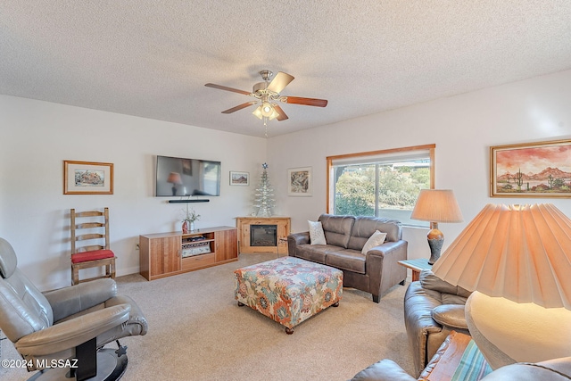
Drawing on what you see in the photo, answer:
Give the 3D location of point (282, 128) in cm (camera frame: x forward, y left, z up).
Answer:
(516, 6, 130)

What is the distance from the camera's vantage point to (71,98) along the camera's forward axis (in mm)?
3436

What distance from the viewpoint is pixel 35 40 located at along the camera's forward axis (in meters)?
2.10

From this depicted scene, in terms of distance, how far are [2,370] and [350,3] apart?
147 inches

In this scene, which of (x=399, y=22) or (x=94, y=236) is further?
(x=94, y=236)

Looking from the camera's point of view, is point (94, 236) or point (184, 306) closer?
point (184, 306)

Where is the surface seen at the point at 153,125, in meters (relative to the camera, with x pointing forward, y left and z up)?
(4.48, 2.37, 1.17)

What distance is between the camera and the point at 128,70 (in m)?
2.64

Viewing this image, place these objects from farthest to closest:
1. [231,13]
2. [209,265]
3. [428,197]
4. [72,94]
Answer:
[209,265] → [72,94] → [428,197] → [231,13]

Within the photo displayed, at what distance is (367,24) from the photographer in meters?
1.89

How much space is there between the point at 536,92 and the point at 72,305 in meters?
4.97

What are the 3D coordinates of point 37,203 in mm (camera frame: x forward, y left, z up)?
(3500, 3483, -188)

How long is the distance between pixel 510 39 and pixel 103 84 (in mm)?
4141

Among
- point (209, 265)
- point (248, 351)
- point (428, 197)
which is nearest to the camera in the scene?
point (248, 351)

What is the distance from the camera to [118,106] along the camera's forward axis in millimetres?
3775

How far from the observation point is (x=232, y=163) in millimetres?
5594

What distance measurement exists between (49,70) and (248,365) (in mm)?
3493

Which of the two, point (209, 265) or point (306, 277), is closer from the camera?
point (306, 277)

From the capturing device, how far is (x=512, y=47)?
2197 mm

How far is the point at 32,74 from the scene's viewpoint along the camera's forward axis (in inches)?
106

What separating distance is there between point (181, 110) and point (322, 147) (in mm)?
2665

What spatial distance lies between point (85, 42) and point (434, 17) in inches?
111

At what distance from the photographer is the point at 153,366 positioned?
1.97 m
